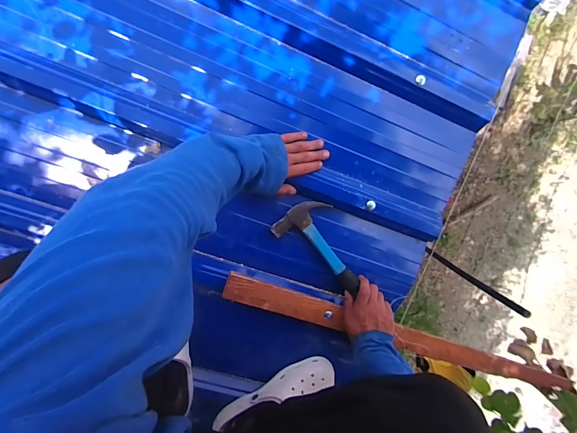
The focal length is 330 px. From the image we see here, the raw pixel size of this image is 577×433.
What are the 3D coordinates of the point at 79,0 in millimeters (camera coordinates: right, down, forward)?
(-346, -358, 551)

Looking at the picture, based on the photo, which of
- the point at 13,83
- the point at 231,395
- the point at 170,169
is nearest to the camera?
the point at 170,169

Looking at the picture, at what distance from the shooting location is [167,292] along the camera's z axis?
0.283m

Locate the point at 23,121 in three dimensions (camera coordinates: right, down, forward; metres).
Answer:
(-0.465, -0.167, 0.584)

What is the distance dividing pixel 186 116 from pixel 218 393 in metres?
0.573

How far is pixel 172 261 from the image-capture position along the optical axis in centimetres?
30.2

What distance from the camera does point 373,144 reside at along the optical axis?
687mm

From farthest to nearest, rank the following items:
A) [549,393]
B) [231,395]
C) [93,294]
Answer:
1. [549,393]
2. [231,395]
3. [93,294]

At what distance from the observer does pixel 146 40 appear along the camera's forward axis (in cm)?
57.4

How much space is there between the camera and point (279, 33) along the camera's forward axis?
1.940ft

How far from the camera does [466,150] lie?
2.274ft

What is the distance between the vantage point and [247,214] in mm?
671

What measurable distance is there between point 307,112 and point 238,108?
5.17 inches

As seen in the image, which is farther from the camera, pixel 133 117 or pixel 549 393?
pixel 549 393

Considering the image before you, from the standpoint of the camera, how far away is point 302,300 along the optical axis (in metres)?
0.674

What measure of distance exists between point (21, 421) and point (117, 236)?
0.451ft

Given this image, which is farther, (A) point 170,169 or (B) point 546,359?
(B) point 546,359

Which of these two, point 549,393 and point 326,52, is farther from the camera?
point 549,393

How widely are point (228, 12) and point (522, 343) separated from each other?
112.5 centimetres

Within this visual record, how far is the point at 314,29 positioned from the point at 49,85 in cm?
45.9

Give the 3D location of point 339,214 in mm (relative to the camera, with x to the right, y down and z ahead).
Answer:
(108, -4, 695)

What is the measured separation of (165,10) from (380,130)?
1.484ft

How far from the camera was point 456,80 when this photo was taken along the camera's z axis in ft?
2.148
